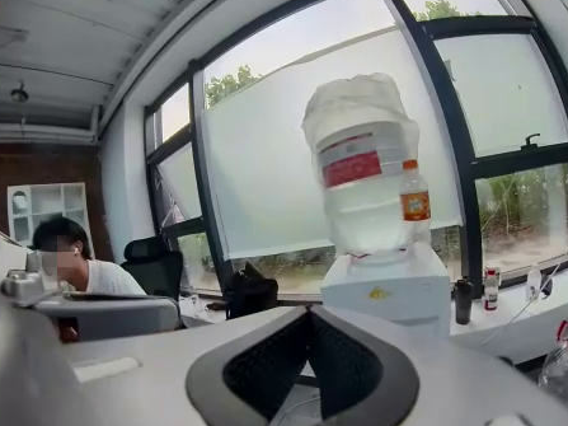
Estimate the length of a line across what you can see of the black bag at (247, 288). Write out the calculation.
True size ~ 32.2 cm
Edge pixels: (225, 294), (276, 281)
Size in the image = sqrt((276 - 225)**2 + (294 - 281)**2) = 53 px
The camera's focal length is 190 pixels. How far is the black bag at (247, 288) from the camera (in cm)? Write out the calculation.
Distance from the camera = focal length * true size / size in the image = 190 * 32.2 / 53 = 115.4 cm
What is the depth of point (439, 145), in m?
0.857
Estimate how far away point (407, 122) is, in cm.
39.5
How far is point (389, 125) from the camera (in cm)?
38.6
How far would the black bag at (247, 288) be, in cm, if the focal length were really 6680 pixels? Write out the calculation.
Distance from the camera = focal length * true size / size in the image = 6680 * 32.2 / 53 = 4058.4 cm
